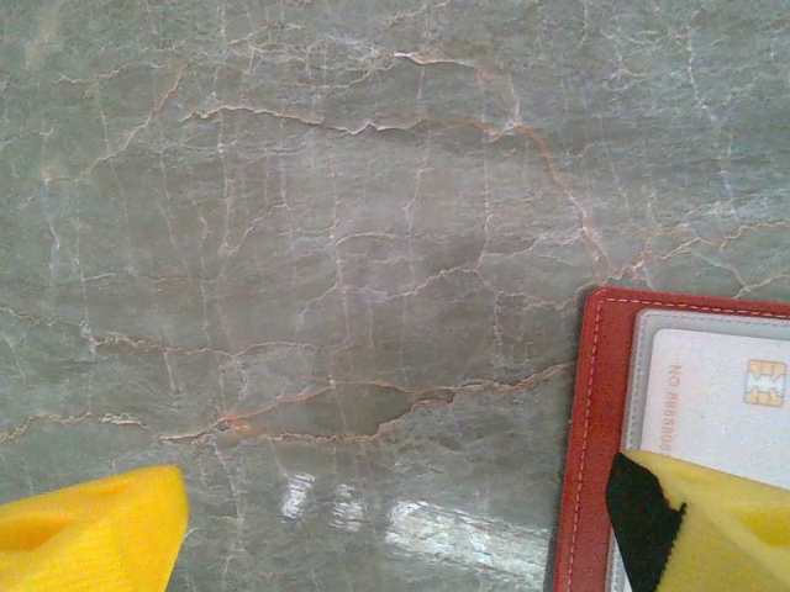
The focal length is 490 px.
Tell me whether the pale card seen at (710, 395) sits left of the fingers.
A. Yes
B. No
B
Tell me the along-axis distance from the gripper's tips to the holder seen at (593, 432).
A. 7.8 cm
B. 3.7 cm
B
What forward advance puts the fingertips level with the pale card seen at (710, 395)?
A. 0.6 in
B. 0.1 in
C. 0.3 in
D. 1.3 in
D
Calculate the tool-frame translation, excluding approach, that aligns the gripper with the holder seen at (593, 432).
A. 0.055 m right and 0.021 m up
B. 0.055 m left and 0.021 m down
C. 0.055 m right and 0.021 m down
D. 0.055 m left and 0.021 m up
C
